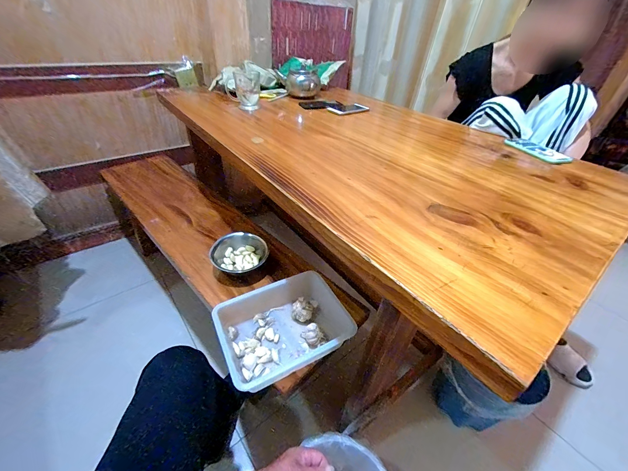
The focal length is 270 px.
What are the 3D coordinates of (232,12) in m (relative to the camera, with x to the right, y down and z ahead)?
(-0.355, -0.971, 1.189)

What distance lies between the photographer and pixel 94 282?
46.49 inches

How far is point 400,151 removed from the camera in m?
0.685

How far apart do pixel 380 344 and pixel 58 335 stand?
119.2 centimetres

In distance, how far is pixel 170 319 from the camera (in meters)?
1.194

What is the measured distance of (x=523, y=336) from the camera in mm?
291

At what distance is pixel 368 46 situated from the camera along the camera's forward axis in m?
1.805

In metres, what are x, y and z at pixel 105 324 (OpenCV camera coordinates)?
(-0.846, 0.360, 1.107)

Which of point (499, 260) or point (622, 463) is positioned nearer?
point (499, 260)

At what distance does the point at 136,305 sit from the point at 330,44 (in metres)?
1.746

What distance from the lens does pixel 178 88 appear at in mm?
1309

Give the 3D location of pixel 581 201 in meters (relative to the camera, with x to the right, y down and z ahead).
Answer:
(0.544, -0.069, 0.555)

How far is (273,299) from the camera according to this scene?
2.255ft

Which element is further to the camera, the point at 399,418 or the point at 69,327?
the point at 69,327

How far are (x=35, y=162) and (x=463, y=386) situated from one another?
175.6cm

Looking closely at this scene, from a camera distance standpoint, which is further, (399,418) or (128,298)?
(128,298)

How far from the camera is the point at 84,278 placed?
1.181 meters

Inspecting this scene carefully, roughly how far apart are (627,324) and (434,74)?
4.974 feet

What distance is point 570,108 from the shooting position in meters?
0.891

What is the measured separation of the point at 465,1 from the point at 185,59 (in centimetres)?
134.7

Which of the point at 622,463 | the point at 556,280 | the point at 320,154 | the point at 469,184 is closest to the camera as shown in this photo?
the point at 556,280

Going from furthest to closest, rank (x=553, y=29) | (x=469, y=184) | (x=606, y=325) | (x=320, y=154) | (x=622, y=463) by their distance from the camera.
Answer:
1. (x=606, y=325)
2. (x=622, y=463)
3. (x=553, y=29)
4. (x=320, y=154)
5. (x=469, y=184)

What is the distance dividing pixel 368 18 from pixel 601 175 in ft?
5.551
